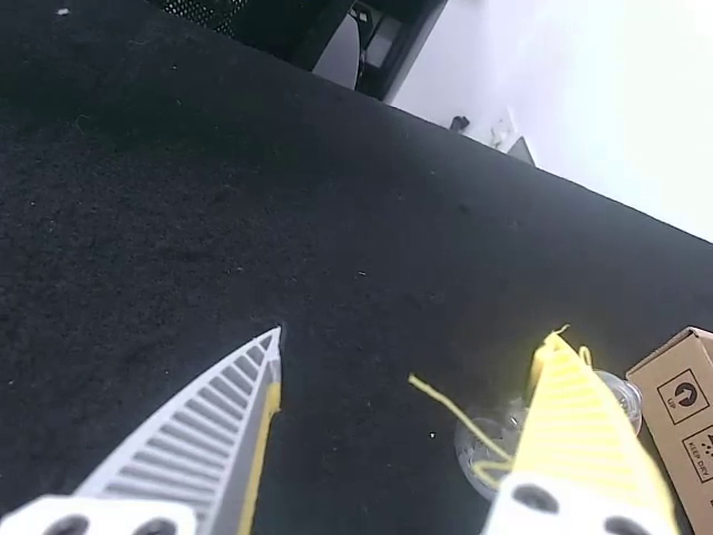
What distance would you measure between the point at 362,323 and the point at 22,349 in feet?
0.469

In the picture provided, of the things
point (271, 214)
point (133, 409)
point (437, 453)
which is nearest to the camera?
point (133, 409)

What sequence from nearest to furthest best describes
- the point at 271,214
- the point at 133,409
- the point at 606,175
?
the point at 133,409, the point at 271,214, the point at 606,175

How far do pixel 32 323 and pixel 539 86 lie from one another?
149.4 centimetres

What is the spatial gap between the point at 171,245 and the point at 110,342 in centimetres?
5.6

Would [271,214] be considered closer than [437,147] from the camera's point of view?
Yes

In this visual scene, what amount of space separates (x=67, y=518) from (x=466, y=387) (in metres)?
0.216

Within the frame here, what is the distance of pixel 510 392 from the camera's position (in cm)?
26.3

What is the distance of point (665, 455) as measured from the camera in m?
0.273

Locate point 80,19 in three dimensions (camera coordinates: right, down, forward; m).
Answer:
(-0.164, -0.151, 0.316)

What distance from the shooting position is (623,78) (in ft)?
3.623

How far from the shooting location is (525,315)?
1.020ft

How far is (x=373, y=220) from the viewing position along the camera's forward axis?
309mm

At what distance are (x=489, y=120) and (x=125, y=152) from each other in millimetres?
1583

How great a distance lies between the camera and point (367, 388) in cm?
22.8

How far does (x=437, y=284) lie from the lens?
0.296m

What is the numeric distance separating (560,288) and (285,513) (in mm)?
249

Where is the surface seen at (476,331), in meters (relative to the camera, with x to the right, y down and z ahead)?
(0.075, 0.039, 0.283)

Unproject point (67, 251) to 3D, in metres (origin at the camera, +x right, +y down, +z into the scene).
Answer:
(-0.114, -0.004, 0.210)

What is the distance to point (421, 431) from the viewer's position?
0.741ft

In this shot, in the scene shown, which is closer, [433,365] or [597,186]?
[433,365]

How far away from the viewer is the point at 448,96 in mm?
1762

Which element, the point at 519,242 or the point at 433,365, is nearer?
the point at 433,365
